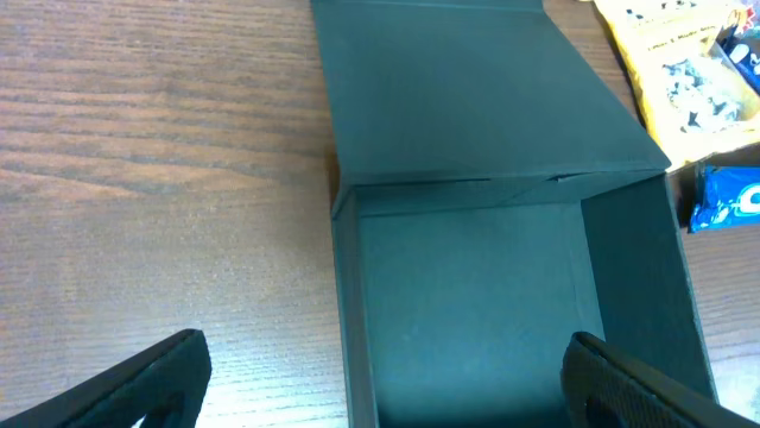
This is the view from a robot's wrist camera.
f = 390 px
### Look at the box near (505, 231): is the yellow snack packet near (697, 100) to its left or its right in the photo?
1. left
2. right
2. right

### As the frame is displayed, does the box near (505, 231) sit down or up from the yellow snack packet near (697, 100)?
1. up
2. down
2. down

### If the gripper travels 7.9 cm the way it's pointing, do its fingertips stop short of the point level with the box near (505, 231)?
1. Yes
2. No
1. Yes

